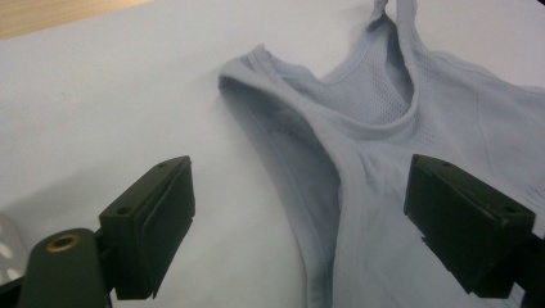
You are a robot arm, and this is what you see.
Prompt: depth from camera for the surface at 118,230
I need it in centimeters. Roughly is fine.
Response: ~6 cm.

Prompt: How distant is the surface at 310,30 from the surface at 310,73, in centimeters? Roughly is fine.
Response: ~6 cm.

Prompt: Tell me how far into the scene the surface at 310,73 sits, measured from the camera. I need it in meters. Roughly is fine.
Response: ~0.25 m.

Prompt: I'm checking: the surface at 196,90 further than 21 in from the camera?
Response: No.

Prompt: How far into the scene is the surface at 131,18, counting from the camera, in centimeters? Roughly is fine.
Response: ~25 cm.

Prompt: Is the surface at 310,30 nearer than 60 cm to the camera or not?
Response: Yes.

